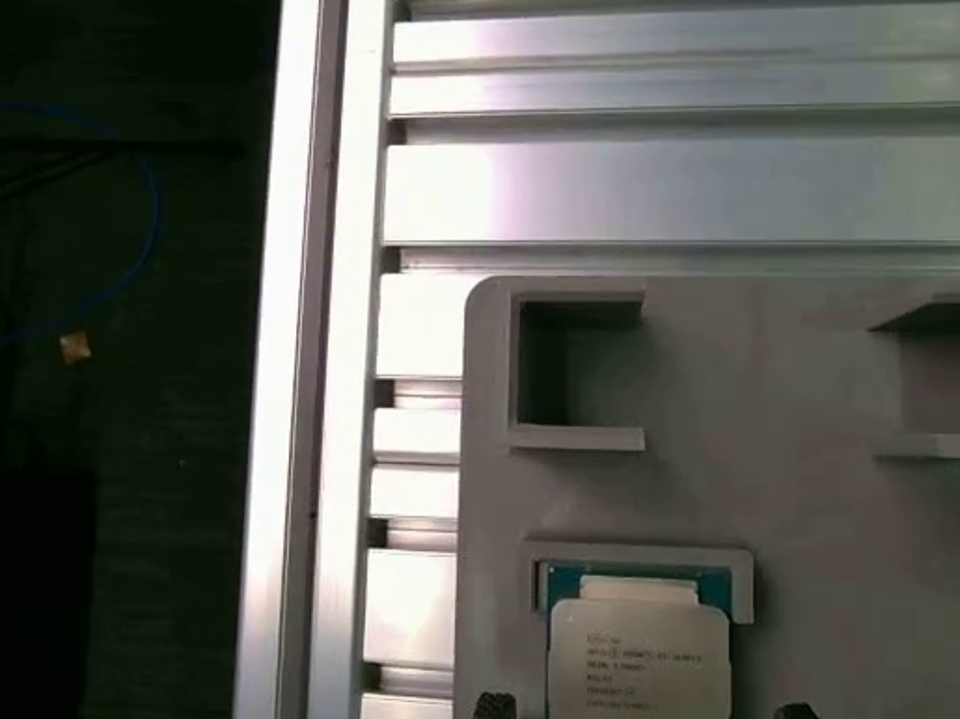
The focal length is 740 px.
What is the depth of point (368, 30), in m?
0.23
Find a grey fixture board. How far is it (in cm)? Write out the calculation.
Position in the image: (877, 434)
Edge pixels: (772, 277), (774, 707)
Span in pixels = √((774 − 772)² + (707 − 277)²) = 430 px
True span ≈ 11.1 cm
Distance = focal length × true span ÷ span in pixels = 740 × 11.1 ÷ 430 = 19.1 cm
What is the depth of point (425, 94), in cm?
22.3
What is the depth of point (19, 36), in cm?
114.3
